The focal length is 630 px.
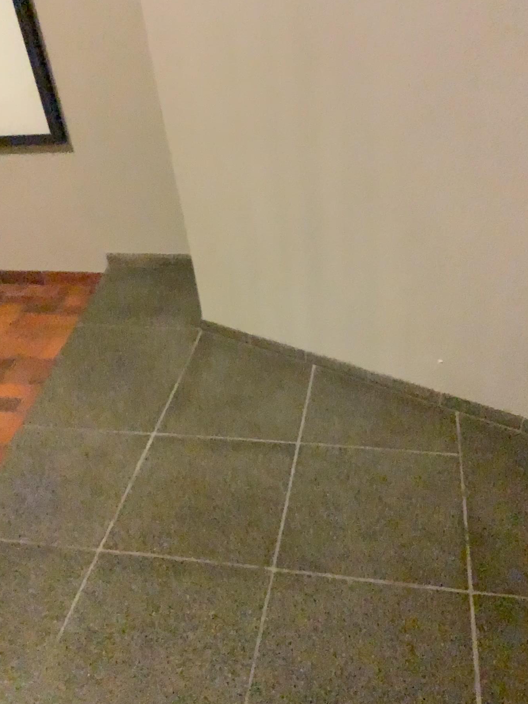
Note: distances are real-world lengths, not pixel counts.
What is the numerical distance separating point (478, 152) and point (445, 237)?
307 millimetres

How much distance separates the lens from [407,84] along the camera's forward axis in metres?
1.87

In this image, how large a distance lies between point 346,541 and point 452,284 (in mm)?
931

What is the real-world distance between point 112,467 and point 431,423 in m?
1.21

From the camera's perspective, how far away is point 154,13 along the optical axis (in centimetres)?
226

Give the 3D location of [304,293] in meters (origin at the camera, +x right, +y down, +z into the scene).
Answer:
(0.17, -0.24, 2.58)

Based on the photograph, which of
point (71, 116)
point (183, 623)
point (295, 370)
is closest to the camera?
point (183, 623)

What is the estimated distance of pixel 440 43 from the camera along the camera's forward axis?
5.78ft

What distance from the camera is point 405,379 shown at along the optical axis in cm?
252

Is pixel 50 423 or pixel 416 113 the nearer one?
pixel 416 113

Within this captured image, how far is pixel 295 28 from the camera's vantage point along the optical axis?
6.48 ft

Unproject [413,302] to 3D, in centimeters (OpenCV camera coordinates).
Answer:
(55, -18, 230)

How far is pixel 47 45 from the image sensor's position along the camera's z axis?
3013mm

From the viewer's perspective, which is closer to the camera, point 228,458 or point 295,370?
point 228,458

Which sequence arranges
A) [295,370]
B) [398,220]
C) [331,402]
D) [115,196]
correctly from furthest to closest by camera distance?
[115,196], [295,370], [331,402], [398,220]

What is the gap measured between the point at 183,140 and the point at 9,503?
1.53 metres

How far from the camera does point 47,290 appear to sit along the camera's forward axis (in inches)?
150

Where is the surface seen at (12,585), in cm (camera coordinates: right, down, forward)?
(-79, 73, 198)

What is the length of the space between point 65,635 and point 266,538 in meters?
0.66

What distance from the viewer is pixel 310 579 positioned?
190 cm

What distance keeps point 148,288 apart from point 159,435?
1.20m

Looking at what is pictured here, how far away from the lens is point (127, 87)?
10.1ft

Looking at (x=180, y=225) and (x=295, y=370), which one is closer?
(x=295, y=370)
